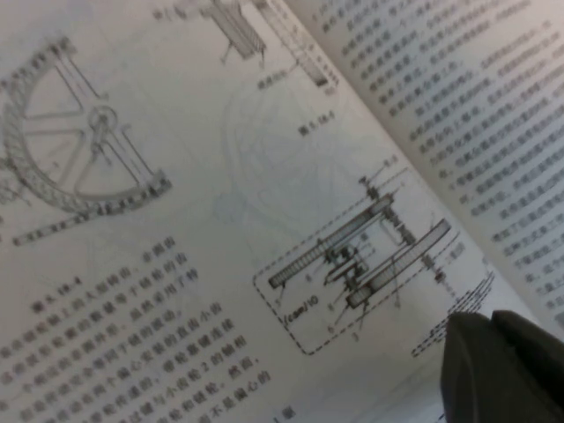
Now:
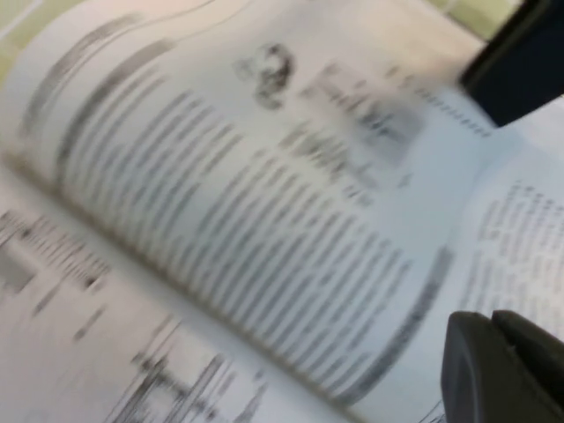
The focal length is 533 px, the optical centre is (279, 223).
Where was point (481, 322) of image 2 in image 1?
on the gripper
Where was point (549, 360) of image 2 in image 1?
on the gripper
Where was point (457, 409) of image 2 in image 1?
on the gripper
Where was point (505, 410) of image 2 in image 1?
on the gripper
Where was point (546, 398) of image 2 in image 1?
on the gripper
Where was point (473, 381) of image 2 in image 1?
on the gripper
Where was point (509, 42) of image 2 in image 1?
moved
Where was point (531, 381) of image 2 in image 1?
on the gripper
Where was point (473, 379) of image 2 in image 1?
on the gripper
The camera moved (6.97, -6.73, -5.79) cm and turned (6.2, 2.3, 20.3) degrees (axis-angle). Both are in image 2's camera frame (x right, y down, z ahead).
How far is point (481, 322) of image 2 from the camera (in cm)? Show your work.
Same point in image 1: it moves with the camera, so can't triangulate
Depth ≈ 10.2 cm
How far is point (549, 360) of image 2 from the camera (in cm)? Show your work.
Same point in image 1: it moves with the camera, so can't triangulate
Depth ≈ 8.7 cm
